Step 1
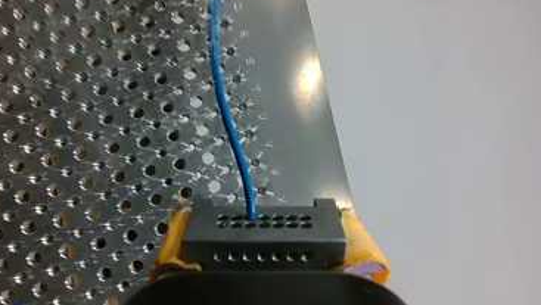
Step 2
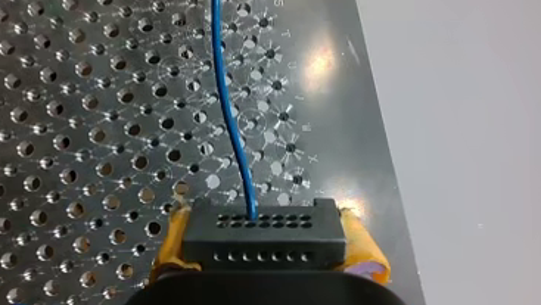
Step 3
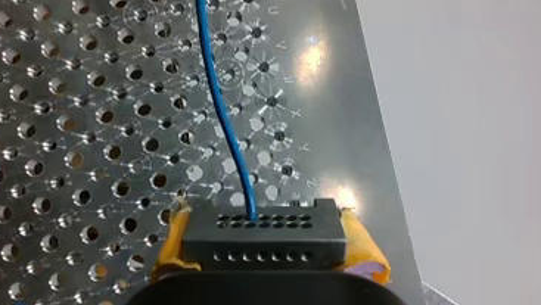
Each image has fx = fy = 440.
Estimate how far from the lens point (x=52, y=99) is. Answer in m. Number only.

0.232

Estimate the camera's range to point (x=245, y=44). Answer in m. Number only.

0.251

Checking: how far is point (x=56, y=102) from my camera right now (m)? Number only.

0.232

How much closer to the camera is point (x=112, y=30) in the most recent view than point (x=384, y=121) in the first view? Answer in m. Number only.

0.088

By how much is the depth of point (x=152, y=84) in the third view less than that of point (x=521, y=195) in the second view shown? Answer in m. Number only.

0.060

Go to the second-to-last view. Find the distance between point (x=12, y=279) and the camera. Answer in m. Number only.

0.241

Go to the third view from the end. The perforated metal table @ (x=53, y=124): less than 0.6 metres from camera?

yes

